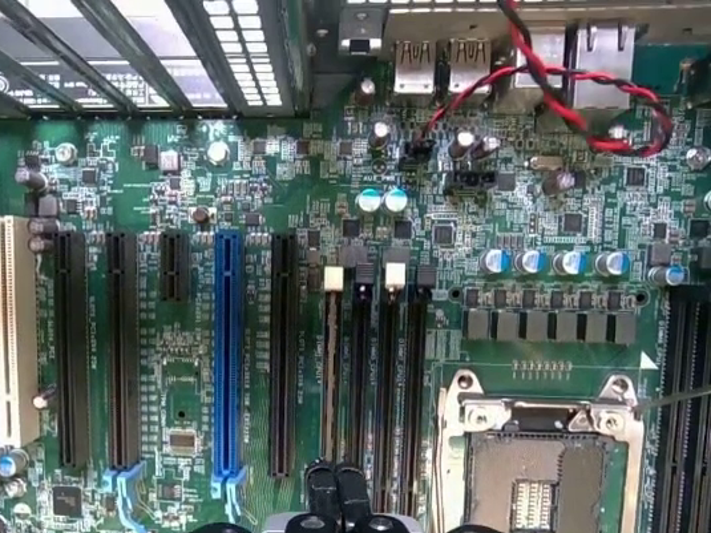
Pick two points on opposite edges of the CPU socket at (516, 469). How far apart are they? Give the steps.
True size ≈ 7.7 cm
Opposite edges: (433, 463), (640, 478)
Size in pixels = √((640 − 433)² + (478 − 463)²) = 208 px
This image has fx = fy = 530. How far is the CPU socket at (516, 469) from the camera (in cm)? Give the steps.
Depth = focal length × true size ÷ size in pixels = 530 × 7.7 ÷ 208 = 19.6 cm
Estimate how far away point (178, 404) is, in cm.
20.4
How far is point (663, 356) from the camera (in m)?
0.190
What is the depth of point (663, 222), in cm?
18.6
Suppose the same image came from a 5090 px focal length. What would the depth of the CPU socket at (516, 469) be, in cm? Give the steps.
Depth = focal length × true size ÷ size in pixels = 5090 × 7.7 ÷ 208 = 188.4 cm
